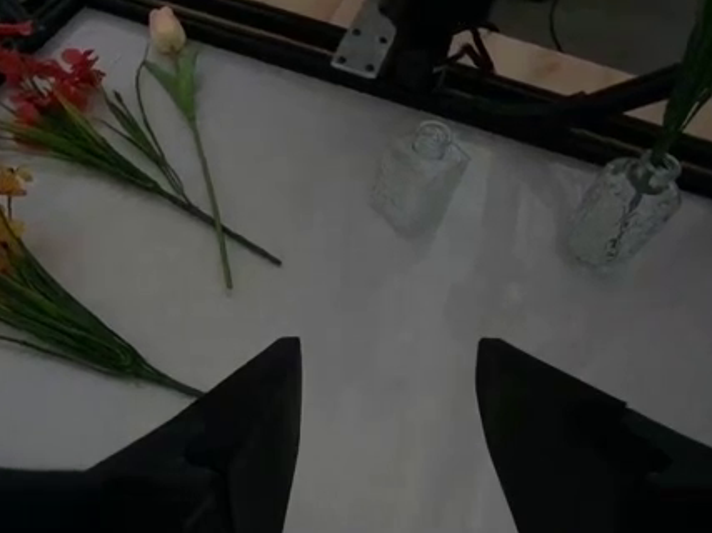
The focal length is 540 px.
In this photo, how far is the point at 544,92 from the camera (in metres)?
0.589

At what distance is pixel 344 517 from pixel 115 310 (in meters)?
0.218

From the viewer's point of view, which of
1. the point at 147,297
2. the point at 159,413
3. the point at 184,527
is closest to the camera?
the point at 184,527

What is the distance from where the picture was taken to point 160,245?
0.431m

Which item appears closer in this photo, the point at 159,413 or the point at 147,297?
the point at 159,413

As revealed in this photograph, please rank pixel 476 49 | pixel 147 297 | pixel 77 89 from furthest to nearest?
pixel 476 49 → pixel 77 89 → pixel 147 297

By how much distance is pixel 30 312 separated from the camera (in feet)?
1.185

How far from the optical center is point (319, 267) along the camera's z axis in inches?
17.43

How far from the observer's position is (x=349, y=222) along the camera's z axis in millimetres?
475

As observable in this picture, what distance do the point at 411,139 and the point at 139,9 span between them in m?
0.356

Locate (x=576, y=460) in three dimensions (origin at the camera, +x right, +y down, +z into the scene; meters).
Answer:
(0.028, 0.025, 0.069)

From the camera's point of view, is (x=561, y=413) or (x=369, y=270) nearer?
(x=561, y=413)

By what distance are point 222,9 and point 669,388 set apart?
581 millimetres

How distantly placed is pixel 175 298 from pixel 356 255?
149mm

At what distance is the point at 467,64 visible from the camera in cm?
60.4

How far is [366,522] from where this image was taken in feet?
1.114

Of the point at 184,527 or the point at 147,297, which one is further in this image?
the point at 147,297

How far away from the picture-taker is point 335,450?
0.362 meters

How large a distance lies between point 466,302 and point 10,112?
43.5 cm

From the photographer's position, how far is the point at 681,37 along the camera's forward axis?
8.087 feet

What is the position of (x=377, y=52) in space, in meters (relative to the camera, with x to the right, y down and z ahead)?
(0.023, -0.228, 0.576)

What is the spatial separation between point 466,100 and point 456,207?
13.5 centimetres

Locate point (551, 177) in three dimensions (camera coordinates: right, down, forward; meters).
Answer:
(0.196, -0.090, 0.548)
